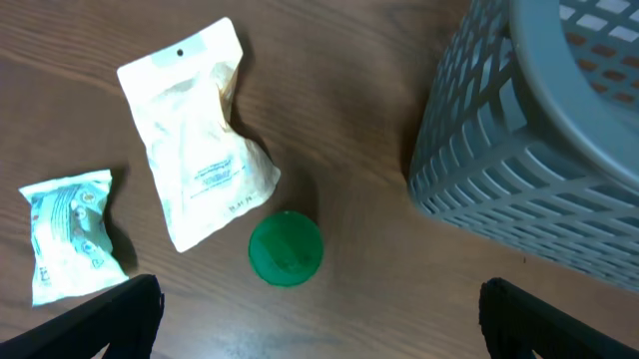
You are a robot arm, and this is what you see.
Suppose you trimmed away the right half of the picture. Would most of the white pouch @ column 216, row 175 remain? -> yes
Cropping in from just one edge, from which edge, bottom or top, would the white pouch survive longer than the green plastic lid? -> bottom
